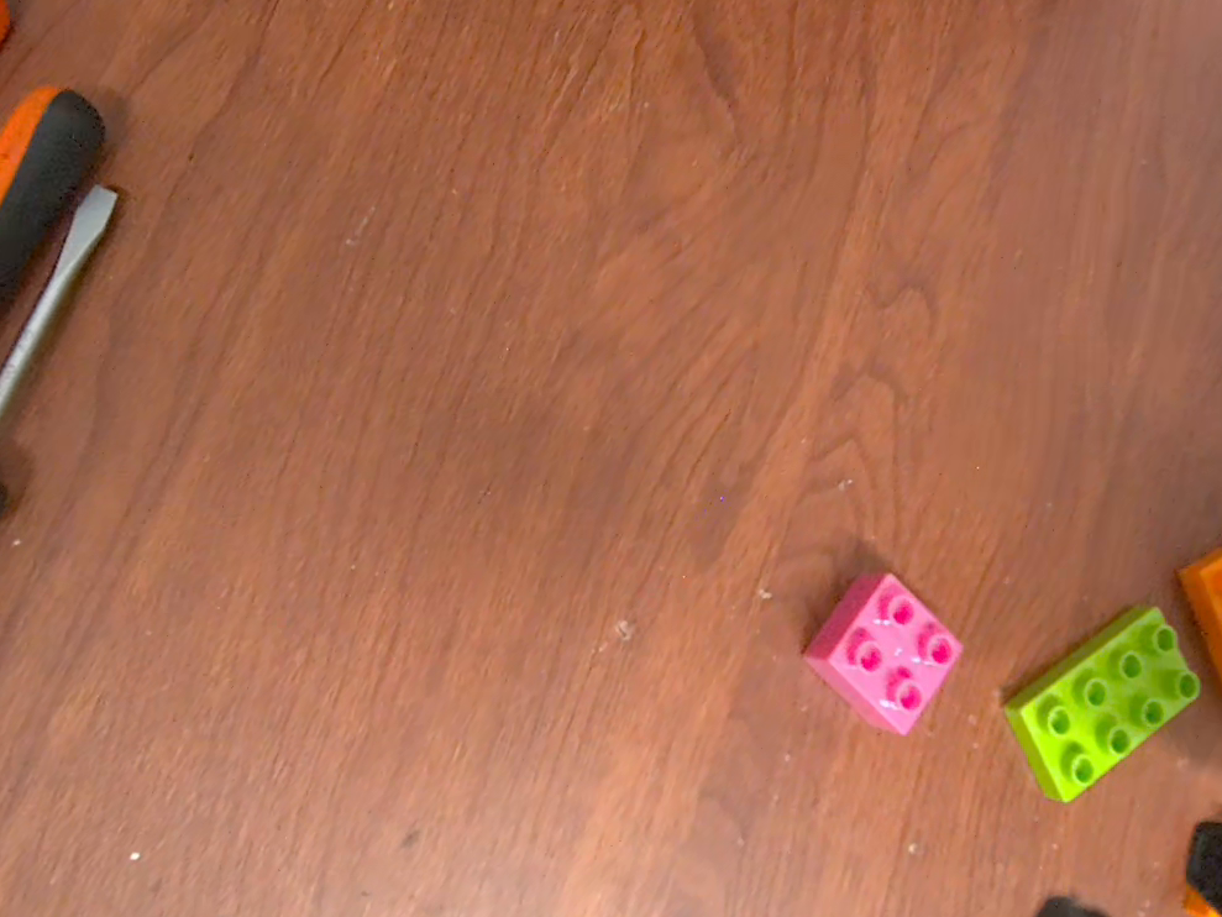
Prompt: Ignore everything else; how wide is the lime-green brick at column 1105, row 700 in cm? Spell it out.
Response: Four centimetres.

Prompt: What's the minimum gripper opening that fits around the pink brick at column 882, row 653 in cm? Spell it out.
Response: Four centimetres.

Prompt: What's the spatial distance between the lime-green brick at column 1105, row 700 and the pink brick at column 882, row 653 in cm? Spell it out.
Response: Nine centimetres.

